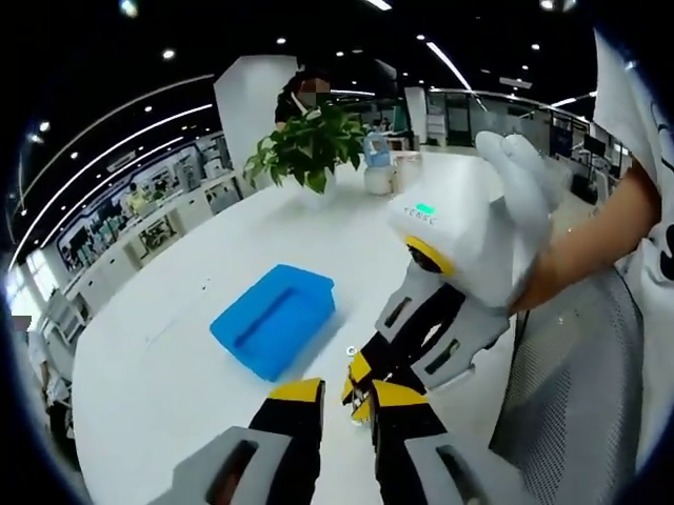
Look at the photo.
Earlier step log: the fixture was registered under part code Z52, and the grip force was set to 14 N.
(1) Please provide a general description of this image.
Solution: The image shows a fisheye view of a white table in a large indoor workspace, with a blue tray, a green leafy plant and black, grey and yellow gripper jaws, one set belonging to a handheld device held by a person on the right.
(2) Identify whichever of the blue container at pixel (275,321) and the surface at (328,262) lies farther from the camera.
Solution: surface at (328,262)
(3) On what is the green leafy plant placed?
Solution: On the white table
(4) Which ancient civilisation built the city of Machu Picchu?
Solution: The Inca civilisation
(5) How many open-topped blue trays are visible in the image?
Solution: One
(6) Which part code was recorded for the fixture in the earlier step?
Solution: The recorded part code was Z52.
